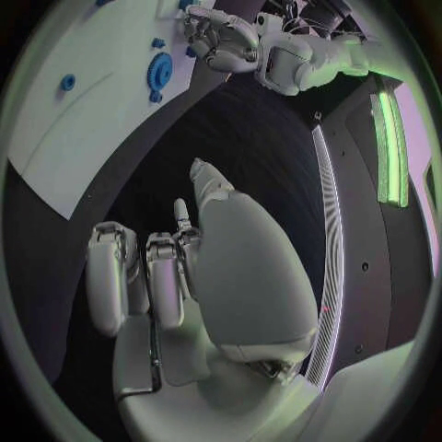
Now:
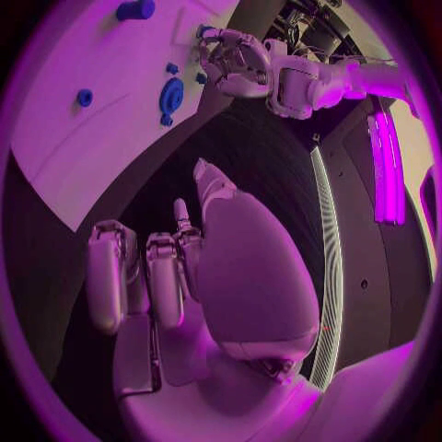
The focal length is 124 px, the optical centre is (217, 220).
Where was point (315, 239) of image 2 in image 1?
[315, 217]
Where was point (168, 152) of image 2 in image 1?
[160, 130]
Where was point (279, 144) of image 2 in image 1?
[278, 121]
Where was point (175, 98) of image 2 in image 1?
[164, 73]
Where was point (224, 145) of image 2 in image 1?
[221, 122]
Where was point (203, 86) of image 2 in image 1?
[194, 59]
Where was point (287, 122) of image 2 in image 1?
[286, 100]
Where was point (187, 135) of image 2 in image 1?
[180, 113]
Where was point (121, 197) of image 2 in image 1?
[114, 179]
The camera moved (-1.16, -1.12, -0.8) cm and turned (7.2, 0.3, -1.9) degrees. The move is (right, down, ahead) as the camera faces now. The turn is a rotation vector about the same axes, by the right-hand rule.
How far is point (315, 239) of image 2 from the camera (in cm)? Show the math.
Same point in image 1: (315, 217)
Lens distortion: too large to triangulate
Estimated depth ≈ 110.7 cm
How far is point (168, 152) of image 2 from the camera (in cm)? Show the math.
Same point in image 1: (160, 130)
Lens distortion: too large to triangulate
Estimated depth ≈ 33.7 cm
